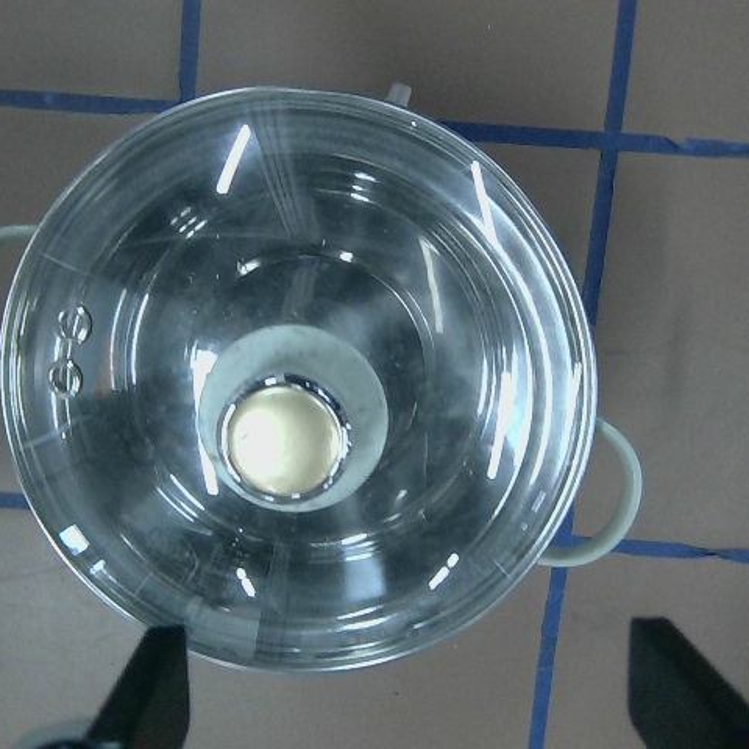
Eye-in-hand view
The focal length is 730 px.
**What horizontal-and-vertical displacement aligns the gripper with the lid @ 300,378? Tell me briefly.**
0.029 meters left and 0.049 meters up should do it.

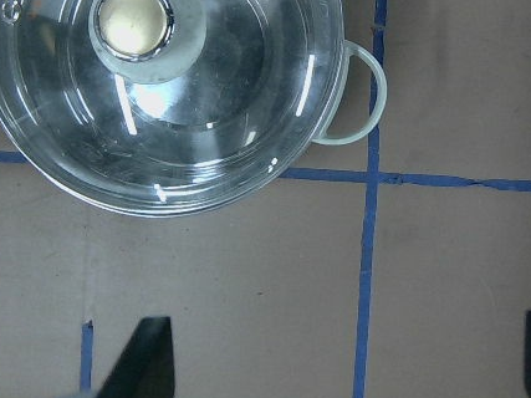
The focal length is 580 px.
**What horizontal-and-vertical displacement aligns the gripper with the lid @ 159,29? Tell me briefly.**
0.091 meters left and 0.090 meters up should do it.

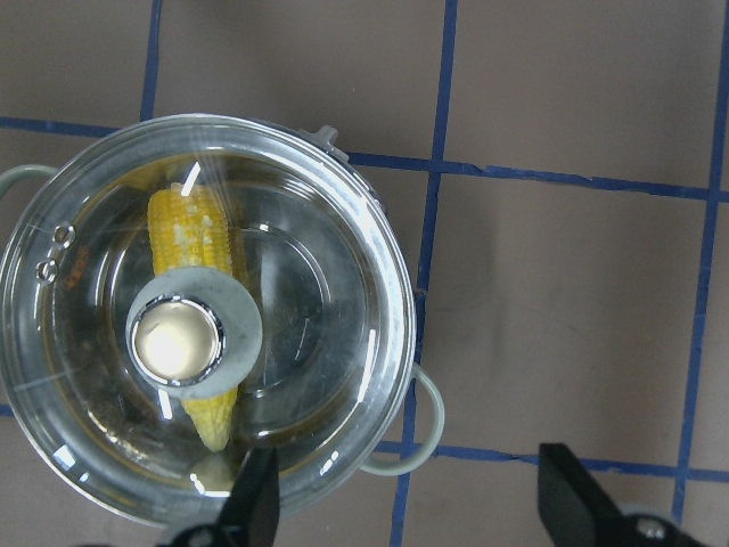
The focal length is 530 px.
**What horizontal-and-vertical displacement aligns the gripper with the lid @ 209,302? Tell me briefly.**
0.091 meters left and 0.033 meters up should do it.

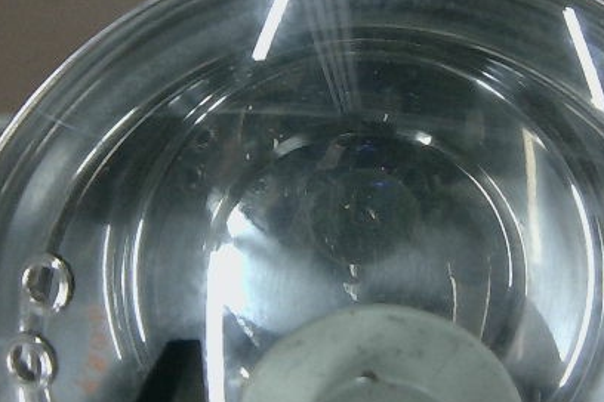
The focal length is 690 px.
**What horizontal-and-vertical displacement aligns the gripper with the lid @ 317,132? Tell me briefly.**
0.025 meters left and 0.040 meters up should do it.

